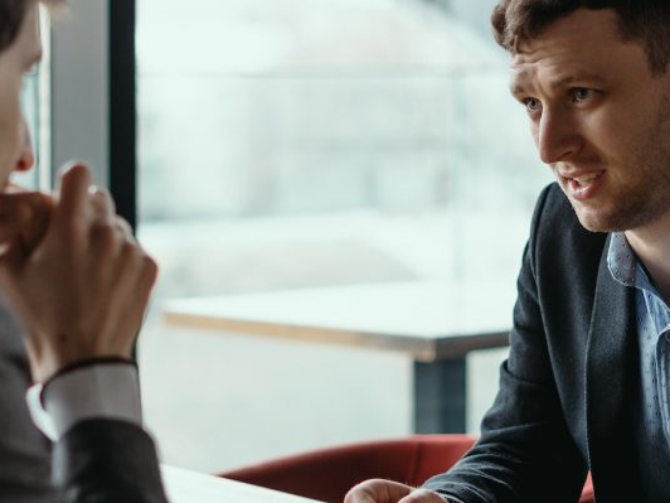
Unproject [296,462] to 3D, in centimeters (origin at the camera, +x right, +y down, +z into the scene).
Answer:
(-6, 31, 235)

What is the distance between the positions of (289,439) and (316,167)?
922mm

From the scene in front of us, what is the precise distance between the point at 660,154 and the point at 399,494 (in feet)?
1.63

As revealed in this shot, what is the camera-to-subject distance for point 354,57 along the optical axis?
3816mm

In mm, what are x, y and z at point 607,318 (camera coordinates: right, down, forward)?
(328, 80, 1914)

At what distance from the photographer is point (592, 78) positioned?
1818 millimetres

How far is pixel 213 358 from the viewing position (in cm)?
408

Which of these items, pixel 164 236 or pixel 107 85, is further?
pixel 164 236

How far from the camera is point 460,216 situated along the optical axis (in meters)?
3.97

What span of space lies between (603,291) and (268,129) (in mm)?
1916

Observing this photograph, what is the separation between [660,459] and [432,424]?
164 centimetres

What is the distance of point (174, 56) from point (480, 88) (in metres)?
0.83

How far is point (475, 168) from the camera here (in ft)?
12.9

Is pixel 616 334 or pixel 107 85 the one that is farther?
pixel 107 85

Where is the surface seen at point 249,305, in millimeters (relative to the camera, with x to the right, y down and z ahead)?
(-194, 124, 3578)

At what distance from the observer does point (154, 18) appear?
3357mm

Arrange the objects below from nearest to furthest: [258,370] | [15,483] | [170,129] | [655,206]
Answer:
[15,483] < [655,206] < [170,129] < [258,370]

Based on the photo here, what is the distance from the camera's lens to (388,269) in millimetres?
4027

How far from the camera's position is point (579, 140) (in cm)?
184

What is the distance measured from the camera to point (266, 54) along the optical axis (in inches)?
145

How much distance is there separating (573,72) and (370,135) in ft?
6.77

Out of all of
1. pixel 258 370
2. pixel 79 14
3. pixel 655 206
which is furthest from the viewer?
pixel 258 370

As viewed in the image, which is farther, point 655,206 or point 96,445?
point 655,206
